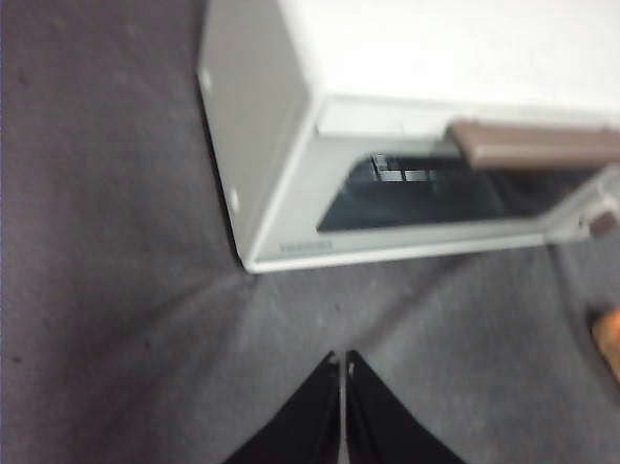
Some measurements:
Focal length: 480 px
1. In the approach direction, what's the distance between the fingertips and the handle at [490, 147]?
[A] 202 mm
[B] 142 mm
[B] 142 mm
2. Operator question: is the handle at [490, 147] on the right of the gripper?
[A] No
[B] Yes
[B] Yes
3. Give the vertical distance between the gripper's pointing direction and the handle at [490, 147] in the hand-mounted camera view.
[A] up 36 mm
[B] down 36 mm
[A] up 36 mm
